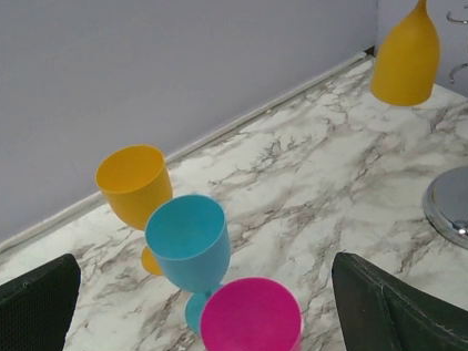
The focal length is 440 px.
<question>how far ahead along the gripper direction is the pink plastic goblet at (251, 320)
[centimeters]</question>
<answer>Approximately 10 centimeters.</answer>
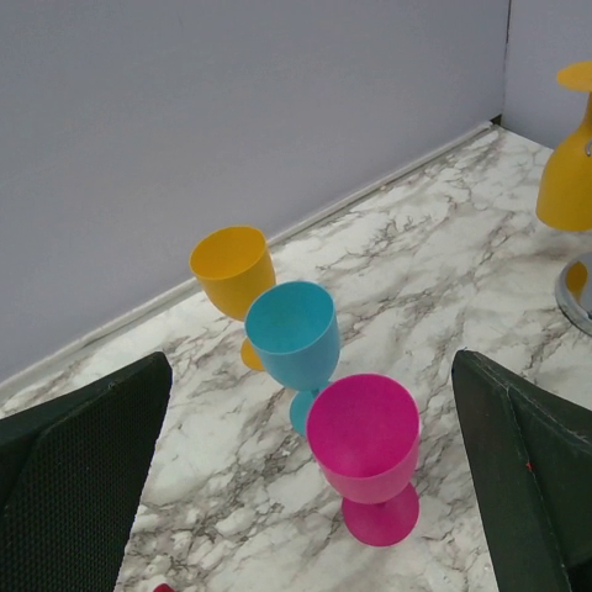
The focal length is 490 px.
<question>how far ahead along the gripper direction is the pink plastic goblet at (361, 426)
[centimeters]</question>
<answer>Approximately 10 centimeters.</answer>
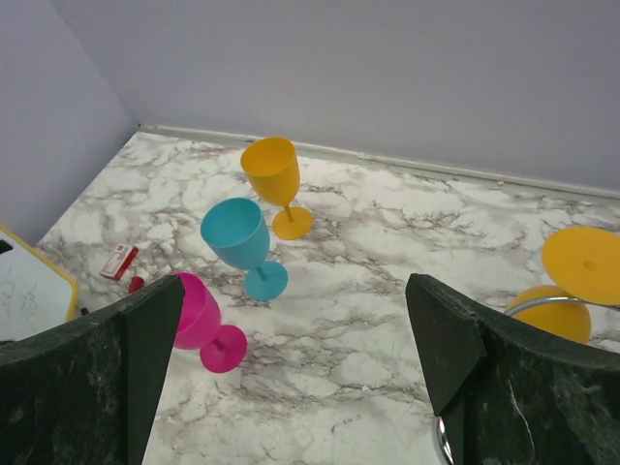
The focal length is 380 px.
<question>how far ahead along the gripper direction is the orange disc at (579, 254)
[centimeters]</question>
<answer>Approximately 10 centimeters.</answer>
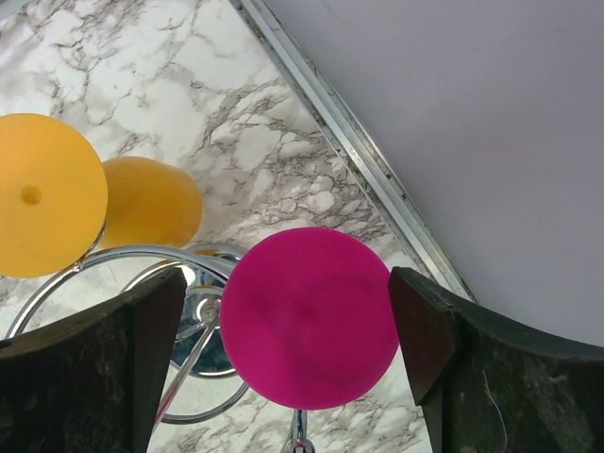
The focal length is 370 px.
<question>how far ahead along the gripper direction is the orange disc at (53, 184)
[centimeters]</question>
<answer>Approximately 4 centimeters.</answer>
